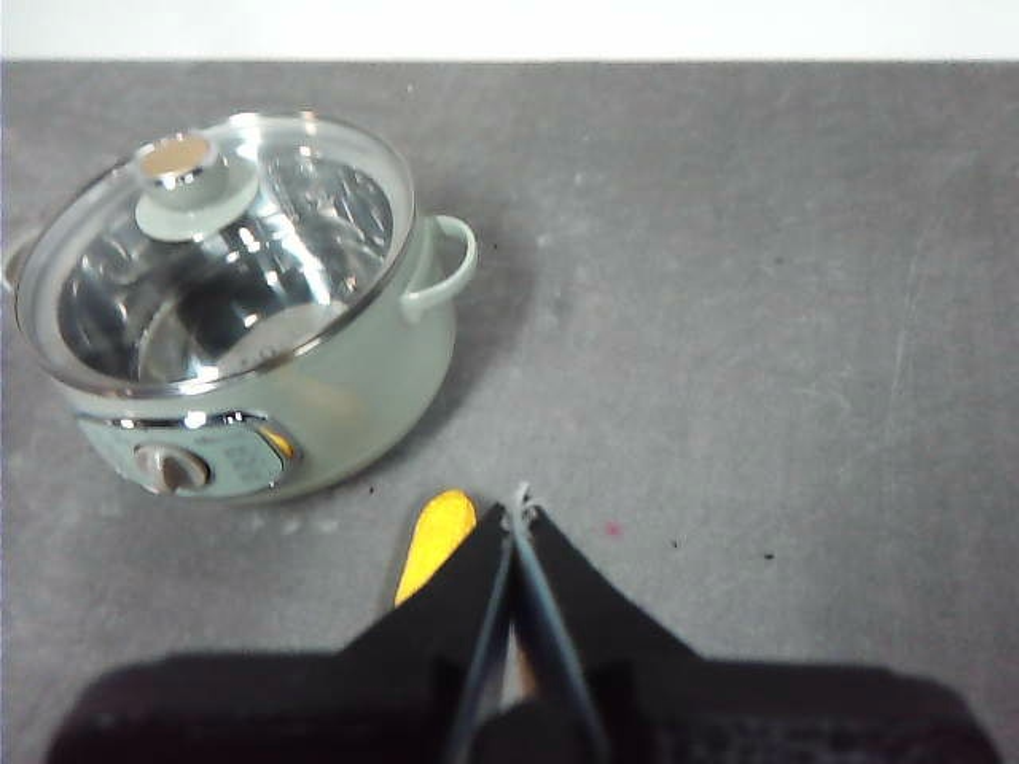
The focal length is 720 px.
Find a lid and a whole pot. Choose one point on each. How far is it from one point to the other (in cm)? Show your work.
Lid: at (139, 253), depth ≈ 48.7 cm
Whole pot: at (234, 309), depth ≈ 53.0 cm
Difference across the image ≈ 5.7 cm
Depth difference = 53.0 - 48.7 = 4.3 cm
Straight-line distance = √(difference across the image² + depth difference²) = √(5.7² + 4.3²) = 7.1 cm
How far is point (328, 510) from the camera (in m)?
0.464
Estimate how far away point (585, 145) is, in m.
0.655
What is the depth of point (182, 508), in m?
0.477
